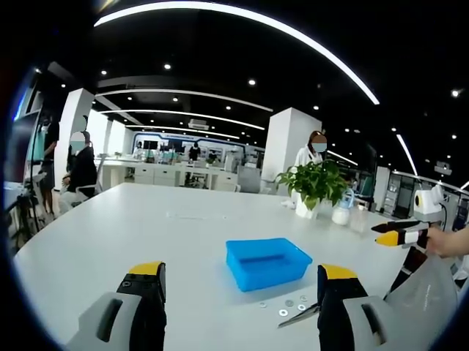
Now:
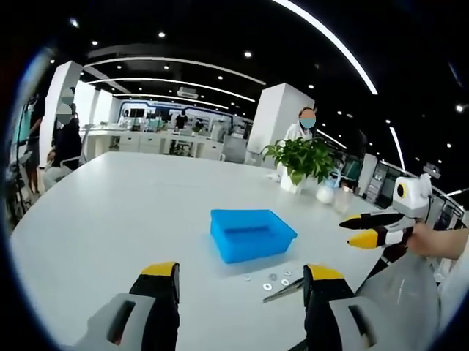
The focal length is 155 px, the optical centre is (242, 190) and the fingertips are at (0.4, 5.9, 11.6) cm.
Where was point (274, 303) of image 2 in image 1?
[290, 327]
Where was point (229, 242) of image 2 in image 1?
[245, 271]
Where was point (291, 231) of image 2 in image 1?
[306, 257]
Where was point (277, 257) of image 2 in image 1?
[293, 283]
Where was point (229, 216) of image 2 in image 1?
[244, 246]
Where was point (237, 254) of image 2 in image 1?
[252, 282]
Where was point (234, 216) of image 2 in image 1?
[250, 246]
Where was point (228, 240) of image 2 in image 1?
[244, 270]
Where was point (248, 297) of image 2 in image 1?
[263, 323]
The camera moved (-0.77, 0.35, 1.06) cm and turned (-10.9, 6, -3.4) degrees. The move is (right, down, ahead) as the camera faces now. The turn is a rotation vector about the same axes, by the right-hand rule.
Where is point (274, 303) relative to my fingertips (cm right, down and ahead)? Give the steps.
Match in image 1: (290, 327)
Lens distortion: too large to triangulate
Depth ≈ 19.8 cm
Right of the camera ≈ 5.1 cm
Down from the camera ≈ 18.4 cm
Offset = (right, down, depth) - fingertips = (5.1, 18.4, 19.8) - (0.4, 5.9, 11.6) = (4.7, 12.5, 8.2) cm
Between the fingers? no
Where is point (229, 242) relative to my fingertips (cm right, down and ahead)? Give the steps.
Match in image 1: (245, 271)
Lens distortion: small
With the camera's turn undone = (245, 271) rotated by (10.9, -6, 3.4) degrees = (225, 236)
Shift in y = 236 - 242 = -6 px, too small to triangulate
Depth ≈ 25.3 cm
Right of the camera ≈ -2.2 cm
Down from the camera ≈ 8.9 cm
Offset = (right, down, depth) - fingertips = (-2.2, 8.9, 25.3) - (0.4, 5.9, 11.6) = (-2.6, 3.0, 13.7) cm
Between the fingers? no
